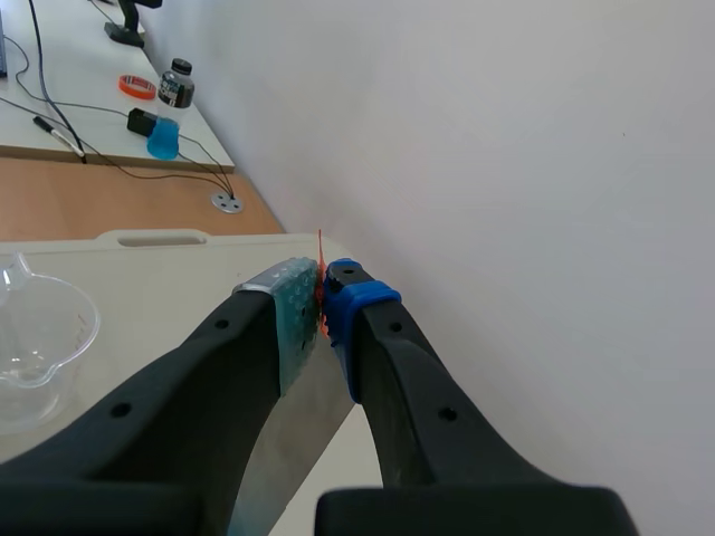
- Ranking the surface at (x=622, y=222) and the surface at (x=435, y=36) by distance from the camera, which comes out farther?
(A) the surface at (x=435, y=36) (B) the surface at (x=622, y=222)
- A
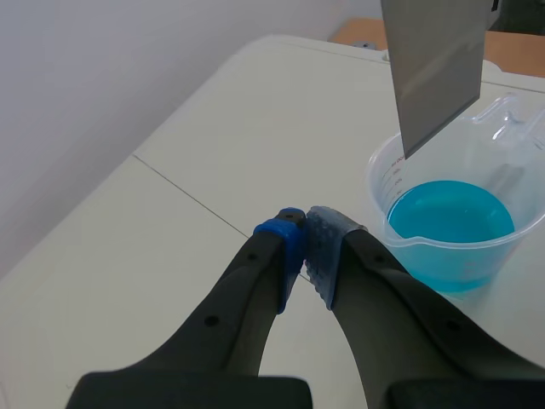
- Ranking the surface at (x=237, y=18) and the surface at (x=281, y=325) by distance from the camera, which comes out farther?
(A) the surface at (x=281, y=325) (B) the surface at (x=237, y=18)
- B
